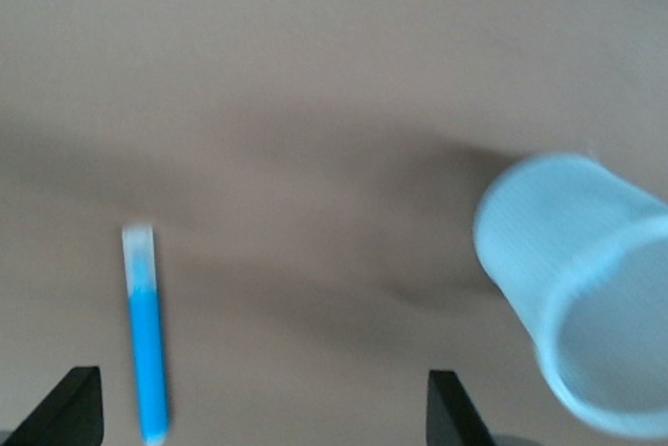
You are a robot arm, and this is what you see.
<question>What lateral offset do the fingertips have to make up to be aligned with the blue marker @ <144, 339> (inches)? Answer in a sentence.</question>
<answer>Taken left-right from the claw, the blue marker @ <144, 339> is located 3.0 inches left.</answer>
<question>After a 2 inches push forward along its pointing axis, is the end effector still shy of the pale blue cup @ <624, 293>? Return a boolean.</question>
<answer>true</answer>
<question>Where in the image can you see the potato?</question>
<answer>I don't see the potato anywhere in the frame.</answer>
